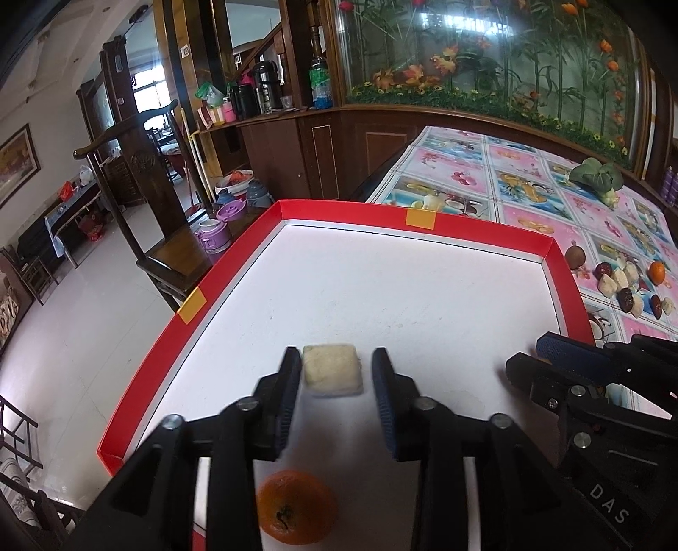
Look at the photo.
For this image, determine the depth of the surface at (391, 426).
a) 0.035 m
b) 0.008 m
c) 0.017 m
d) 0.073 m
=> d
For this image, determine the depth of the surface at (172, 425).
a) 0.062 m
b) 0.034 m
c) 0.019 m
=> a
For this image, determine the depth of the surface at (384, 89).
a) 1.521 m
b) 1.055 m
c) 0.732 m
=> b
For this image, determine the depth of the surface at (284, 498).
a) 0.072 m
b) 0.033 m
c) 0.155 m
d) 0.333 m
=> a
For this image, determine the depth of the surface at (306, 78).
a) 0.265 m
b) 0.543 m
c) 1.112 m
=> c
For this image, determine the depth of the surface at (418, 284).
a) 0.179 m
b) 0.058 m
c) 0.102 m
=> a
